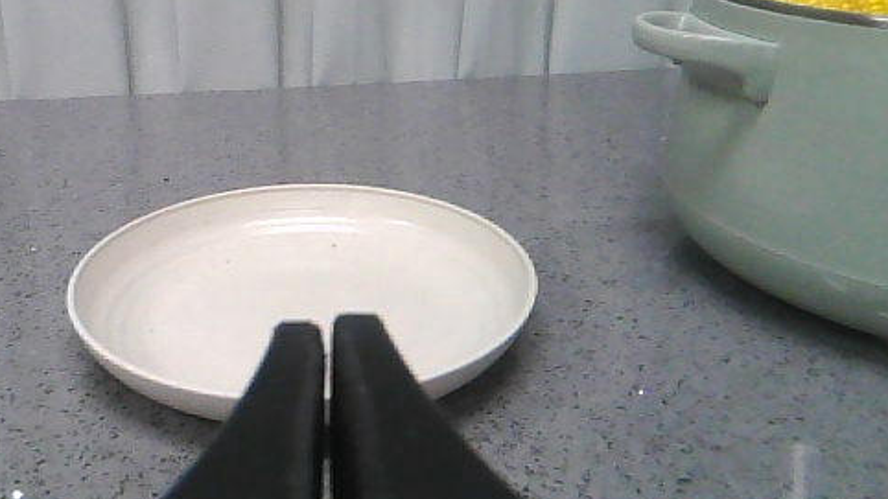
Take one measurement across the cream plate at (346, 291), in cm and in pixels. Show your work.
Real size ≈ 19.2 cm
Edge pixels: (72, 321), (532, 271)
Apparent size = √((532 − 72)² + (321 − 271)²) = 463 px
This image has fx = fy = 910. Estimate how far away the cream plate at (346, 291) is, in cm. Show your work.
Distance from the camera = focal length × real size / apparent size = 910 × 19.2 / 463 = 37.7 cm
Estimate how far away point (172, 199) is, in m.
0.557
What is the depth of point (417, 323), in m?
0.394
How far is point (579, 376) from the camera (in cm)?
36.4
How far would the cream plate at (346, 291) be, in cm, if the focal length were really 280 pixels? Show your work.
Distance from the camera = focal length × real size / apparent size = 280 × 19.2 / 463 = 11.6 cm
